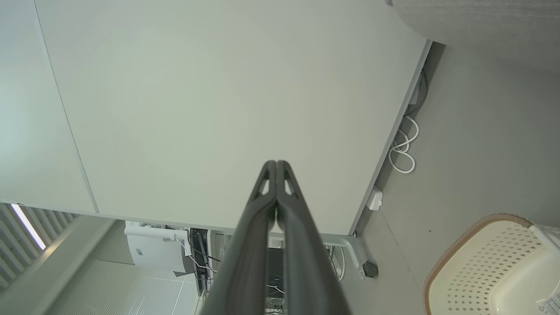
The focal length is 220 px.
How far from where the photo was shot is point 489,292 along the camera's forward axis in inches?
16.38

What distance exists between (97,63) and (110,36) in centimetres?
10.3

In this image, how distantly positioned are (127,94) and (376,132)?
0.872m

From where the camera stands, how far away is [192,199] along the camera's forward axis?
0.925 metres

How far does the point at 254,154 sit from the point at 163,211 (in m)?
0.522

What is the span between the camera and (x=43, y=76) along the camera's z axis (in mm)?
662

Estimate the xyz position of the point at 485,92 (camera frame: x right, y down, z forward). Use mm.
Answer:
(517, -158, 506)

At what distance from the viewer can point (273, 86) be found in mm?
687

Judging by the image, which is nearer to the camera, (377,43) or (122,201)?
(377,43)

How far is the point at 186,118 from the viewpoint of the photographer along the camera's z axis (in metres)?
0.742

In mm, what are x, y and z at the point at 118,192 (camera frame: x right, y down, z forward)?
(-690, 159, 907)

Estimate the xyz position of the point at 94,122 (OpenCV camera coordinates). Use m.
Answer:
(-0.663, -0.120, 0.750)

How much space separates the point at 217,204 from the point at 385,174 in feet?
2.431

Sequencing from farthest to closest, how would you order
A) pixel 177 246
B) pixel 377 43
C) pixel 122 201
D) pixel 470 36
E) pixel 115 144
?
pixel 177 246 > pixel 122 201 > pixel 115 144 > pixel 377 43 > pixel 470 36

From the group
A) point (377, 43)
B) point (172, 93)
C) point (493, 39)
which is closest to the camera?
point (493, 39)

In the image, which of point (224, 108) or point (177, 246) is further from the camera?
point (177, 246)

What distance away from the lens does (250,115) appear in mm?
736

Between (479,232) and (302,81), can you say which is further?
(302,81)

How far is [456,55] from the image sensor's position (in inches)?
23.64

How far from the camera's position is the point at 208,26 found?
1.977 ft

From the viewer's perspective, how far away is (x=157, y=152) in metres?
0.810

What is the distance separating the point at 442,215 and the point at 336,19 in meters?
0.636

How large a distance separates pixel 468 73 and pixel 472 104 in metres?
0.092
